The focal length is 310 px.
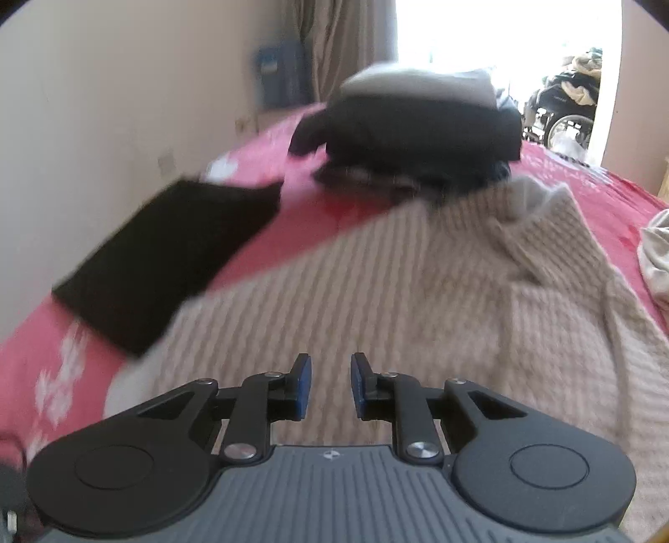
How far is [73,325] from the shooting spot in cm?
24.4

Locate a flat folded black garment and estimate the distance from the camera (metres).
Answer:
(167,259), 0.295 metres

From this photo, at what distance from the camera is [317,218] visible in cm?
35.4

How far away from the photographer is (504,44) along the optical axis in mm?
1348

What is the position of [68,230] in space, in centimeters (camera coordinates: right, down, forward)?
(-90.4, -18.9, 77.1)

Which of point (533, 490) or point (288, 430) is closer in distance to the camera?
point (533, 490)

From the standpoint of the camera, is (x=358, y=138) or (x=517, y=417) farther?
(x=358, y=138)

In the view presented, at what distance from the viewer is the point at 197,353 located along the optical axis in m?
0.198

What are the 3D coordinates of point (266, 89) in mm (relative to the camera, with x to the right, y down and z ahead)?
(-346, -1027, 1377)

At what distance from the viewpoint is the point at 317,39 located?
47.44 inches

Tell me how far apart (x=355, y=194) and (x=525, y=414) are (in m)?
0.363

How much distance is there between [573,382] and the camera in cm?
16.3

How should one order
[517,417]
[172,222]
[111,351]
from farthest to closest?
[172,222] → [111,351] → [517,417]

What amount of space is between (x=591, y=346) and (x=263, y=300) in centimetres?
26.7

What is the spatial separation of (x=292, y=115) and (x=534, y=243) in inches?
56.59

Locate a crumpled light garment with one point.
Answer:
(657, 259)

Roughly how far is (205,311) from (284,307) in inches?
2.37

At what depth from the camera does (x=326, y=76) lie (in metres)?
1.386

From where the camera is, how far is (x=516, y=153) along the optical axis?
264mm
